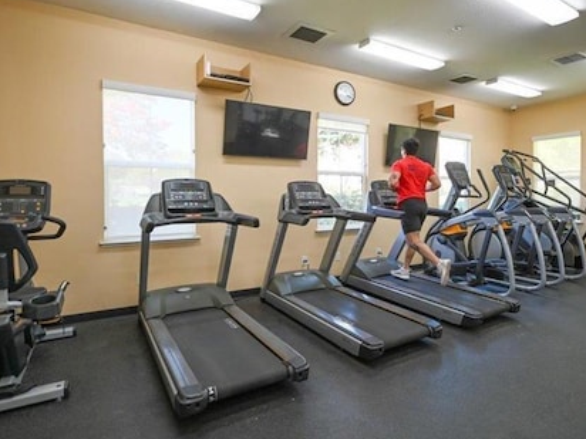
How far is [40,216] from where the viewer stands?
321cm

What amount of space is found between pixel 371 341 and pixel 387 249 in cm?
342

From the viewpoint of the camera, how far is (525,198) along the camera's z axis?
5.00m

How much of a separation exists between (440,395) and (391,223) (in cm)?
396

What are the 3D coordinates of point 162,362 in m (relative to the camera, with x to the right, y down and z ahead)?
(-0.84, 0.95, 2.65)

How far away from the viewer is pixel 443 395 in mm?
2354

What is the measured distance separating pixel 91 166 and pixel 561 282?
6165mm

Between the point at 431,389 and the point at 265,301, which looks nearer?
the point at 431,389

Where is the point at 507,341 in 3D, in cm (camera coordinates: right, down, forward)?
(193, 109, 314)

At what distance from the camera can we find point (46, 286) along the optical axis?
3.89 metres

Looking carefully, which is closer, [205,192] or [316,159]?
[205,192]

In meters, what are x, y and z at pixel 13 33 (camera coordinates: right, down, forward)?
(-2.52, -1.72, 3.72)

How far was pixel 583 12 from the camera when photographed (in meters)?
3.27

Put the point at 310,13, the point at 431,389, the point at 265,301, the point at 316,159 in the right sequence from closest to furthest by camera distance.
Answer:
1. the point at 431,389
2. the point at 310,13
3. the point at 265,301
4. the point at 316,159

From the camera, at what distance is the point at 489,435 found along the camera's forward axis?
193 centimetres

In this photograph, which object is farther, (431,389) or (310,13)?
(310,13)

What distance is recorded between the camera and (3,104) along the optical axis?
3715 mm

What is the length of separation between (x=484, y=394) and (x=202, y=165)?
144 inches

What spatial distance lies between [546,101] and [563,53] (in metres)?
2.81

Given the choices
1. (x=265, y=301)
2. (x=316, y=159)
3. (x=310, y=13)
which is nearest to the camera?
(x=310, y=13)

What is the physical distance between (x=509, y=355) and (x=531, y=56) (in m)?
3.89

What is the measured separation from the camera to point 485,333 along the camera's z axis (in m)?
3.35

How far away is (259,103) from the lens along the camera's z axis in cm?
480
